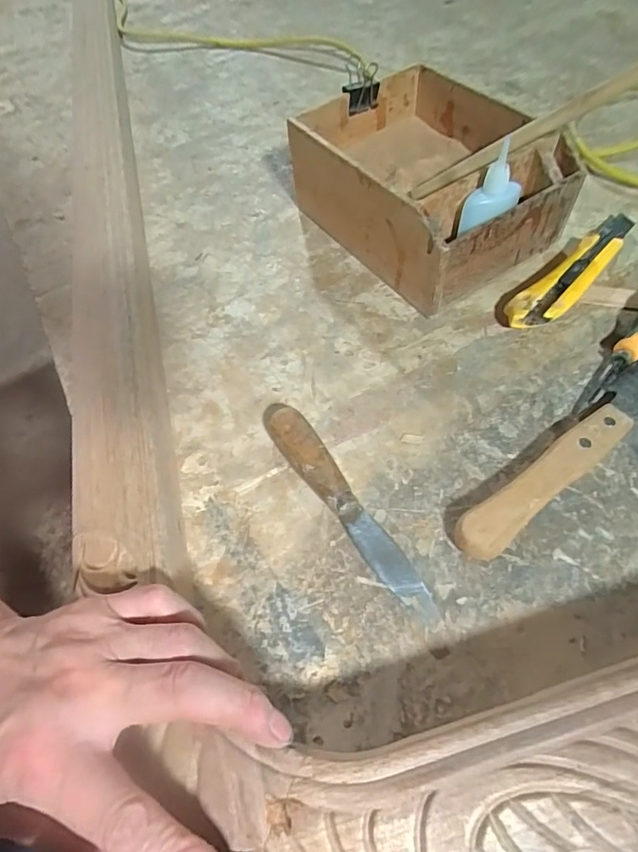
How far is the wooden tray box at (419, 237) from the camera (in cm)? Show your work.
Edge pixels: (338, 96), (528, 260)
Physical size parallel to the image plane ≈ 21.7 cm
Size in the image = sqrt((528 - 338)^2 + (260 - 96)^2) = 251 px
Focal length ≈ 480 px
Distance from the camera = focal length * physical size / size in the image = 480 * 21.7 / 251 = 41.5 cm
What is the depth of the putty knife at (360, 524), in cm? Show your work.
Edge pixels: (270, 405), (431, 620)
Physical size parallel to the image plane ≈ 16.8 cm
Size in the image = sqrt((431 - 270)^2 + (620 - 405)^2) = 269 px
Distance from the camera = focal length * physical size / size in the image = 480 * 16.8 / 269 = 30.0 cm
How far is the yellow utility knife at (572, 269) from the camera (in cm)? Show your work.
Edge pixels: (510, 328), (634, 222)
Physical size parallel to the image plane ≈ 13.5 cm
Size in the image = sqrt((634 - 510)^2 + (328 - 222)^2) = 163 px
Distance from the camera = focal length * physical size / size in the image = 480 * 13.5 / 163 = 39.8 cm
